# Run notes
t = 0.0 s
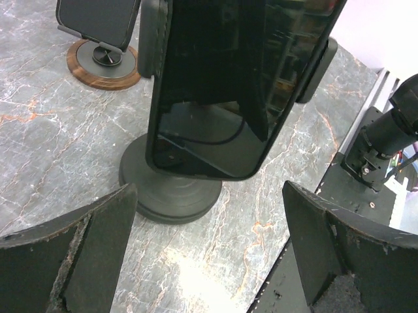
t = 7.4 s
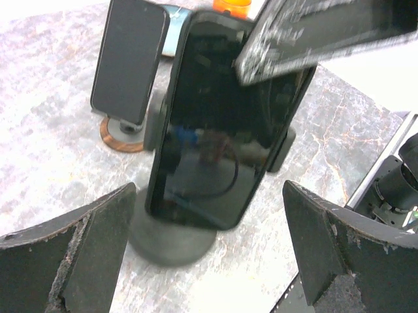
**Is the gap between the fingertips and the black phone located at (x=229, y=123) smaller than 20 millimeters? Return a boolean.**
false

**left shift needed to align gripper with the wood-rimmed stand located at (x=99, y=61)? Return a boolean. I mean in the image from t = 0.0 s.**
true

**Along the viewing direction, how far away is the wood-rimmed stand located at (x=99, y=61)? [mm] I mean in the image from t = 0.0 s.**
318

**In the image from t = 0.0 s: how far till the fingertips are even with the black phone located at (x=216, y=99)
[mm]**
29

